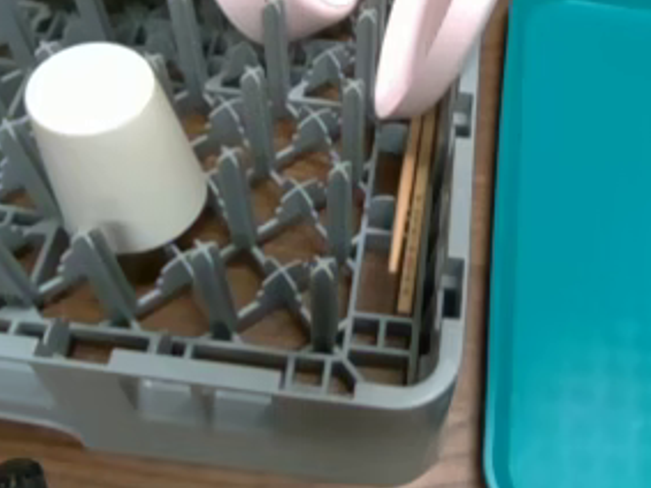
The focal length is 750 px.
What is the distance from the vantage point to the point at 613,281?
16.60 inches

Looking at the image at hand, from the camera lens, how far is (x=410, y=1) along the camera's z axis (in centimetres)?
47.3

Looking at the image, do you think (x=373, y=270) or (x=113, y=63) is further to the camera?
(x=373, y=270)

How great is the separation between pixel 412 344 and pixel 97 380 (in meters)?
0.157

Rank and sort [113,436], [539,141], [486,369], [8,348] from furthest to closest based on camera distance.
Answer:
[539,141] → [486,369] → [113,436] → [8,348]

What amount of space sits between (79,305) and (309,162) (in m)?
0.155

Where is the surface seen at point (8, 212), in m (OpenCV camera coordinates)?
(-0.171, -0.017, 0.430)

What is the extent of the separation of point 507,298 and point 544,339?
0.031 m

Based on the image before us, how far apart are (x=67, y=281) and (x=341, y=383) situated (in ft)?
0.508

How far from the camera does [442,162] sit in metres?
0.393

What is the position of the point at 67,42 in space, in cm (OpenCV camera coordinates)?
(-15.1, -12.0, 46.3)

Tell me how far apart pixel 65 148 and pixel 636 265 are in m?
0.314

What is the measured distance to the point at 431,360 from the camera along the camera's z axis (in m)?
0.310

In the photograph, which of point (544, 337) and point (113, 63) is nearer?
point (113, 63)

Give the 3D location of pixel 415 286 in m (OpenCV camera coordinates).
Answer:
(0.050, 0.023, 0.409)

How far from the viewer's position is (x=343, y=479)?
1.191ft

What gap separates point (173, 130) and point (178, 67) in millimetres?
132

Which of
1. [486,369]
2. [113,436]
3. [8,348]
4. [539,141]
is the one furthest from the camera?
[539,141]

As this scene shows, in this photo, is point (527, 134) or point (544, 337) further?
point (527, 134)

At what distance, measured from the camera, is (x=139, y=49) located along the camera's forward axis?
0.493 meters

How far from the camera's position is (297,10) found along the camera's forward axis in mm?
424

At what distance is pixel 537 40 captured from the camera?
1.702 feet

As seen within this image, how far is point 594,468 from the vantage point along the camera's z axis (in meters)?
0.368
